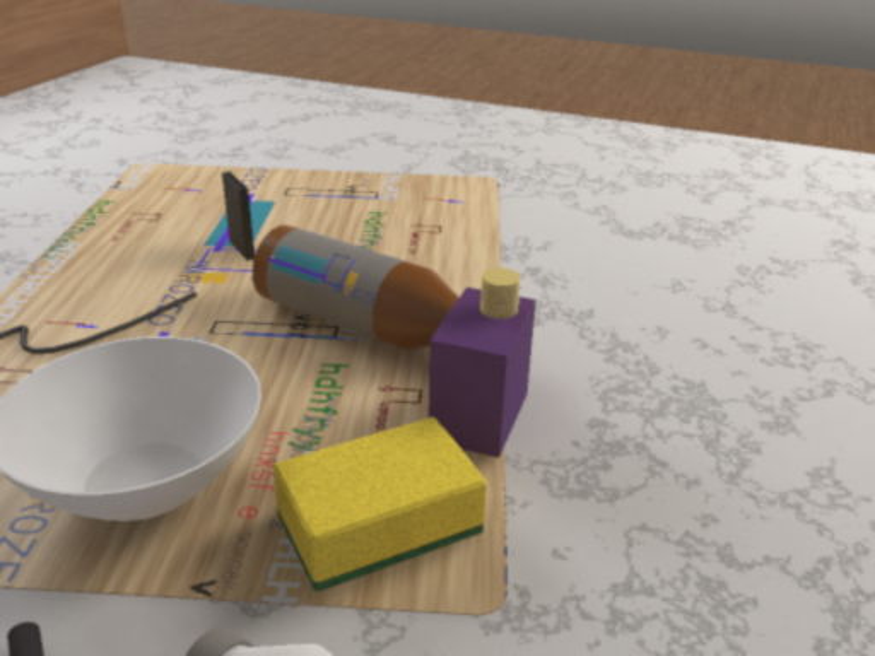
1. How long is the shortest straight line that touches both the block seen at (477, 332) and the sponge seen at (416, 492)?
21 mm.
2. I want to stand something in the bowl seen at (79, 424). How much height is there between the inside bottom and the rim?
53 mm.
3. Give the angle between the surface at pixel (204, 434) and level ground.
46 degrees.
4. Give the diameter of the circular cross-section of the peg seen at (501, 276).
24 mm.
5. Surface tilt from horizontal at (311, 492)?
0 degrees.
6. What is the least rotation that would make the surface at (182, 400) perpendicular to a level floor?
40 degrees.
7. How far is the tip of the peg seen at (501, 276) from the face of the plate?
23 mm.
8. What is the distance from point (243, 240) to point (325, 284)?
153 mm.
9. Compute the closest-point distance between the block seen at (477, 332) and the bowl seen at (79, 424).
100 mm.
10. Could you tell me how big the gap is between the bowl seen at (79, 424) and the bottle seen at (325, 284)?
118 mm.
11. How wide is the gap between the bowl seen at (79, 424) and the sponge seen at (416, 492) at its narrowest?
19 mm.
